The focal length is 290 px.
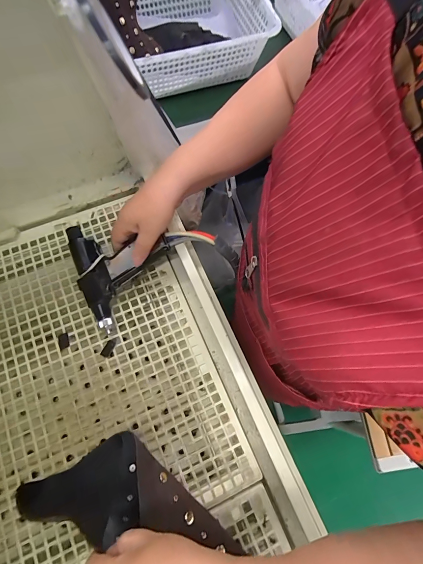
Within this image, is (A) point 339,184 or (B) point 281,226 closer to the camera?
(A) point 339,184

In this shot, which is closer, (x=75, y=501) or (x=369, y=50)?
(x=369, y=50)

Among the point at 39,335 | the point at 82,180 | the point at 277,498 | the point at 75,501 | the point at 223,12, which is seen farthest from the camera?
the point at 223,12

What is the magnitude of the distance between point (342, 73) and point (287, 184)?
0.083 metres

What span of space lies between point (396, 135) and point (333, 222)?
62 millimetres

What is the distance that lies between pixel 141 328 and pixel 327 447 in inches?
38.73

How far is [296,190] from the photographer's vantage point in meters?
0.239

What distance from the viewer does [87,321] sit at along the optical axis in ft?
1.337

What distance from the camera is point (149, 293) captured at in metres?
0.427

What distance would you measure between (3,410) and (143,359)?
0.179 metres

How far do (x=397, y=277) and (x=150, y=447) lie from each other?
1.109 feet

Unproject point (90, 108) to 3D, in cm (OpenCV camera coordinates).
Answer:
(-15.6, -22.3, 37.3)

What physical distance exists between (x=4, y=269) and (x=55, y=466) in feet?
0.898

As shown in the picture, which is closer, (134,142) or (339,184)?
(339,184)

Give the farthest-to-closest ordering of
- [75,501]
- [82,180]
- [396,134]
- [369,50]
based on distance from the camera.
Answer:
[82,180] → [75,501] → [369,50] → [396,134]

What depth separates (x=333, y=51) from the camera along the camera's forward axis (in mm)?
221

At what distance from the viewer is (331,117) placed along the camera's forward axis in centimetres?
21.3

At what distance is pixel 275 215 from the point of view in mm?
258

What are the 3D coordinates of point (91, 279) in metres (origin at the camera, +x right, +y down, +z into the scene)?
(-0.163, -0.004, 0.394)

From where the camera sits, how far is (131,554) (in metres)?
0.215

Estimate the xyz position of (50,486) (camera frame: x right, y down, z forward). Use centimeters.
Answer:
(-17.6, 22.2, 32.1)

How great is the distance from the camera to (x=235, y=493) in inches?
14.04

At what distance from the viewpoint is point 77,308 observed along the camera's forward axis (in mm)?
412
